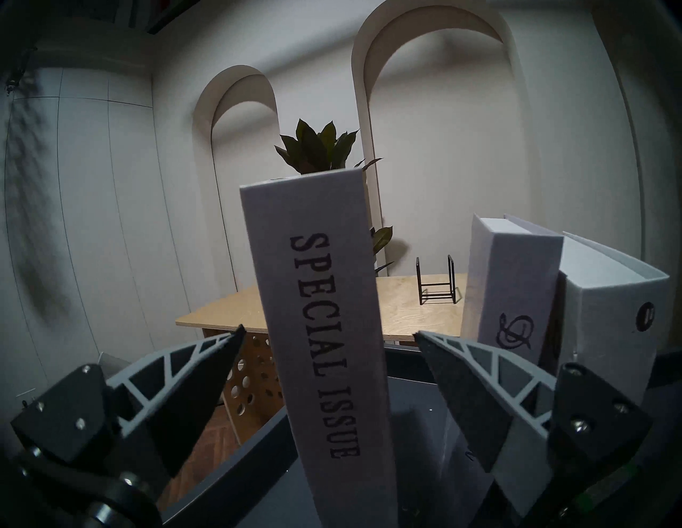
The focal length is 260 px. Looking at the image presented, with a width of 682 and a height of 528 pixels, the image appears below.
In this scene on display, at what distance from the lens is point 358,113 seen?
129.8cm

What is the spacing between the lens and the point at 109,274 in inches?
62.03

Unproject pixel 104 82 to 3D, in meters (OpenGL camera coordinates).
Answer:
(-1.703, 1.329, -1.436)

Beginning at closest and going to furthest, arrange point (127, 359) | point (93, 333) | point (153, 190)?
1. point (93, 333)
2. point (127, 359)
3. point (153, 190)

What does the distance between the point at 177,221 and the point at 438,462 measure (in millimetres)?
2312

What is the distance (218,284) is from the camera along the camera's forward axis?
77.81 inches

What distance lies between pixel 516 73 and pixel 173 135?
7.477 ft

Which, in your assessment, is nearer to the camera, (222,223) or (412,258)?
(412,258)

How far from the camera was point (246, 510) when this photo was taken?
205 mm

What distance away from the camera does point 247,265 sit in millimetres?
2046

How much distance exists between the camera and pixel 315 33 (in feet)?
4.14

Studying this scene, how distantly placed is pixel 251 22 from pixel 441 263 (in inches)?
75.67

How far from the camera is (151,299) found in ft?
6.11

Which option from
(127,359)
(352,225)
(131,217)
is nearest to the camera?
(352,225)

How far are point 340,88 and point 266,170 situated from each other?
76.5 centimetres

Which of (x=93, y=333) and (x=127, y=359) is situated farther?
(x=127, y=359)

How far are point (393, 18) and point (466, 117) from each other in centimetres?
72.2

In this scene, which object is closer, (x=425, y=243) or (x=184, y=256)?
(x=425, y=243)

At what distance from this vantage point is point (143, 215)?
1.83 meters

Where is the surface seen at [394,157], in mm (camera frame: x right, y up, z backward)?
(335, 595, -1434)

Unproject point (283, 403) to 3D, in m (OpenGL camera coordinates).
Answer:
(-0.275, -0.747, -1.317)

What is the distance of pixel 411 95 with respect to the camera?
132.1 cm

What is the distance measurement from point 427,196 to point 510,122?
559 millimetres
